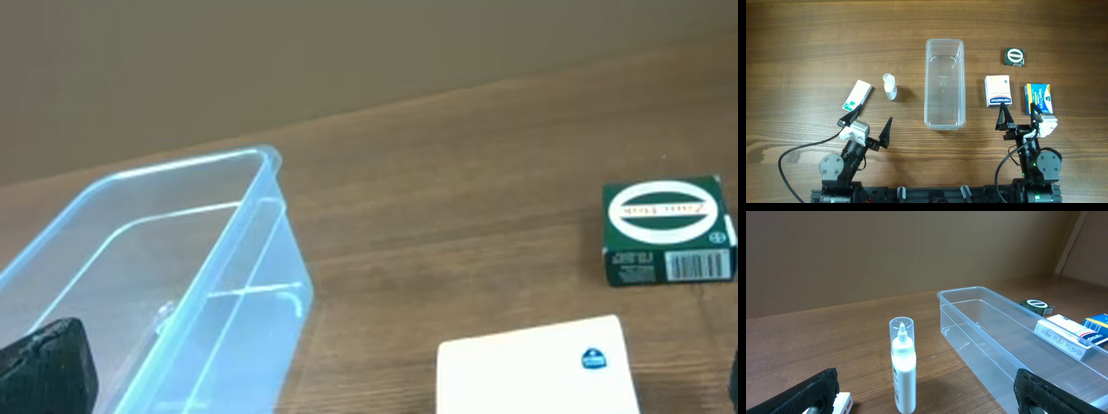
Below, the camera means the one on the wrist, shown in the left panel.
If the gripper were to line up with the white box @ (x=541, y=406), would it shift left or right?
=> right
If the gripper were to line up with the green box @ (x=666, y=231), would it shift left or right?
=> right
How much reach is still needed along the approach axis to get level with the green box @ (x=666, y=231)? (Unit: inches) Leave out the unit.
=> 8.7
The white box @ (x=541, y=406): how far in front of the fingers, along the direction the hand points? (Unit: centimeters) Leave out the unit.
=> 11.4
